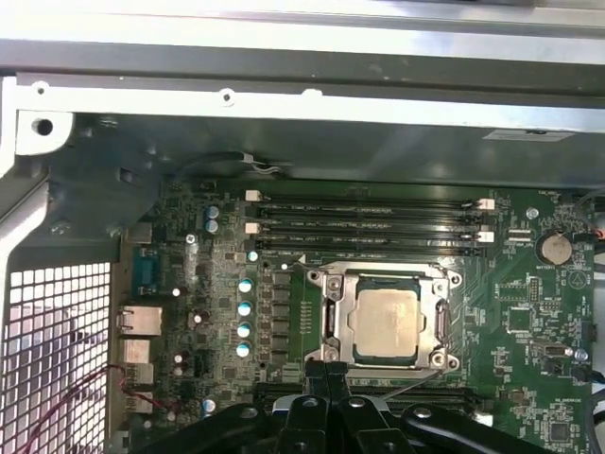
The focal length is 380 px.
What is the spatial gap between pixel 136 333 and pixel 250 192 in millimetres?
106

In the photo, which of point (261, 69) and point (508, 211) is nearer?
point (261, 69)

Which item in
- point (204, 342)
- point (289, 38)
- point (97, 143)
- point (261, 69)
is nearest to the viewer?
point (261, 69)

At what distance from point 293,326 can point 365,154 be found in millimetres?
123

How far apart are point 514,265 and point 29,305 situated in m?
0.272

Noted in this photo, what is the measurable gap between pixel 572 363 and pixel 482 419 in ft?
0.258

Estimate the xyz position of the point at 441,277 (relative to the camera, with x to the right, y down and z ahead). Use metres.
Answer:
(0.093, 0.030, 0.245)

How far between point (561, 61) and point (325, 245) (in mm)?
160

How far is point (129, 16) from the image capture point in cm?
27.5

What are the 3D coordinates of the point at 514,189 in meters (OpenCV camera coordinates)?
(0.142, -0.028, 0.247)

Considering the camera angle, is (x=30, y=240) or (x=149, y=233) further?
(x=149, y=233)

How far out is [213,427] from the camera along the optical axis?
0.100m

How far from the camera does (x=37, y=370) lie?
150mm

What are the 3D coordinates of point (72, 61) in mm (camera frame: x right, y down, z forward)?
(-61, -45, 99)

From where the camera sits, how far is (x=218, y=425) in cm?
10.1

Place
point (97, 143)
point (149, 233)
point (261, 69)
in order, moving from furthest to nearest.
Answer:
point (149, 233), point (97, 143), point (261, 69)

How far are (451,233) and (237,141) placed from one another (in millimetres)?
154

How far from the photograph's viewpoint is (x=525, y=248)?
251 mm

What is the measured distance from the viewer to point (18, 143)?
0.101 m

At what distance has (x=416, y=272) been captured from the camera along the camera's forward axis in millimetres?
247

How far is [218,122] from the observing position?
5.75 inches

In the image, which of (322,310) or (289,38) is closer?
(322,310)

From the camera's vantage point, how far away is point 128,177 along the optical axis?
164 millimetres
